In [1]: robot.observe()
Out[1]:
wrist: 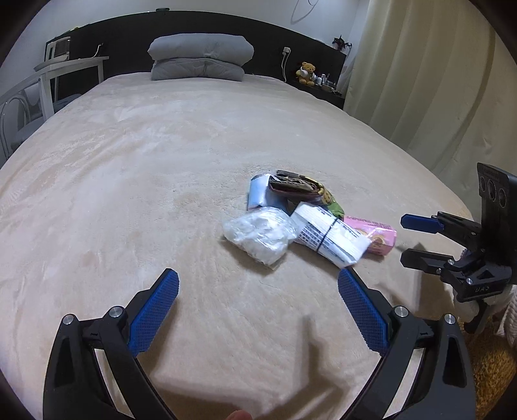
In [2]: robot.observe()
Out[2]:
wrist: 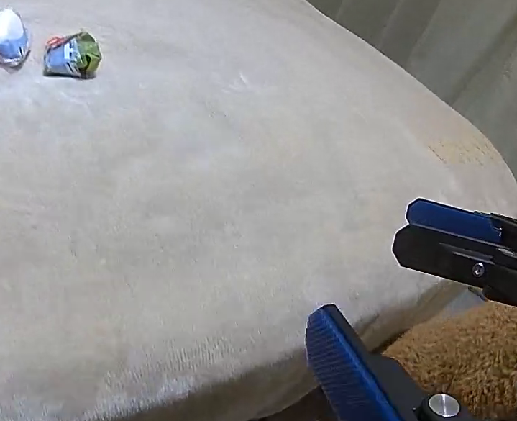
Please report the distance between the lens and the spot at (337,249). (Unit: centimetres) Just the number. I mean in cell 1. 16.4
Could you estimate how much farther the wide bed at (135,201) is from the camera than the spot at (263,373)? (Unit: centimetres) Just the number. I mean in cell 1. 8.1
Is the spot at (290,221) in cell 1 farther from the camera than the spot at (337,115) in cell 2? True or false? False.
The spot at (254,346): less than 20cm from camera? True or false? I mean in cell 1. True.
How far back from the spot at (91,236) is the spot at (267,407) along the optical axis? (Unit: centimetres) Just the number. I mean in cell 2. 14.3
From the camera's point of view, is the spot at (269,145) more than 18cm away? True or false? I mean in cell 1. True.
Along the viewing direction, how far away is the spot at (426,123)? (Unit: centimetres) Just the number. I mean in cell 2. 68.3
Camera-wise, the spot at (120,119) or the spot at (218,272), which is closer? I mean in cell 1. spot at (218,272)
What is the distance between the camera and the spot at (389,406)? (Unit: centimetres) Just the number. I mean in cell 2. 8.1
